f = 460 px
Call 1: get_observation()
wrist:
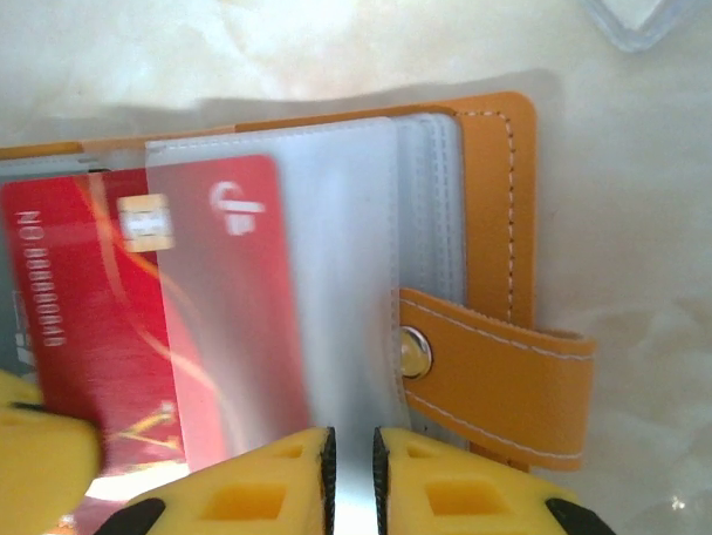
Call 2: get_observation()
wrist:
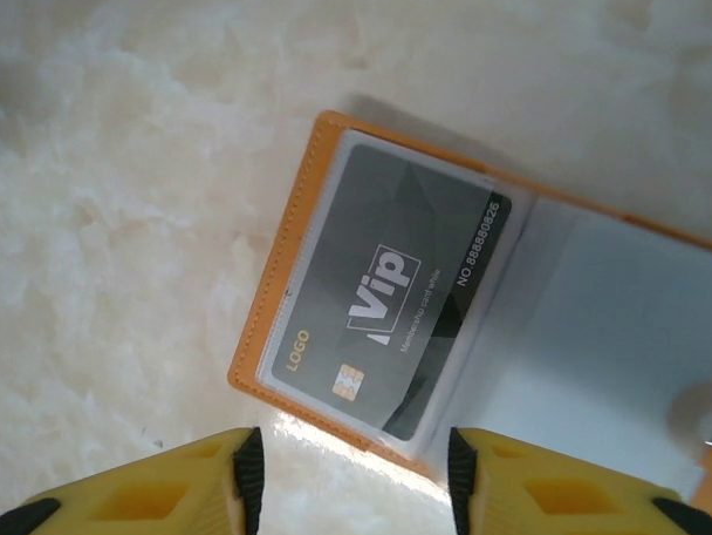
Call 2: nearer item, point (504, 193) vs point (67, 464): point (504, 193)
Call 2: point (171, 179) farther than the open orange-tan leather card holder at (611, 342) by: 72mm
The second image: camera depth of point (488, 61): 150mm
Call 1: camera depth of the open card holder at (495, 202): 80mm
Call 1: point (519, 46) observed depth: 80mm
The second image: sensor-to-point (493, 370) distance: 139mm
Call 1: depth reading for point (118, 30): 110mm
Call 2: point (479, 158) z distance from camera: 152mm
